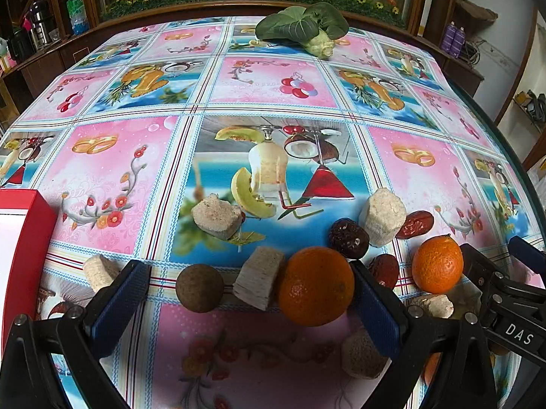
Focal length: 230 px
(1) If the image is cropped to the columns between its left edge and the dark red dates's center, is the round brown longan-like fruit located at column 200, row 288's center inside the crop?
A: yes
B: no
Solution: A
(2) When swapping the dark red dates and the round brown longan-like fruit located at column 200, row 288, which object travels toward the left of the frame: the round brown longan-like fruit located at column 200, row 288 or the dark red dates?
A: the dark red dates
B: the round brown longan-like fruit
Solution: A
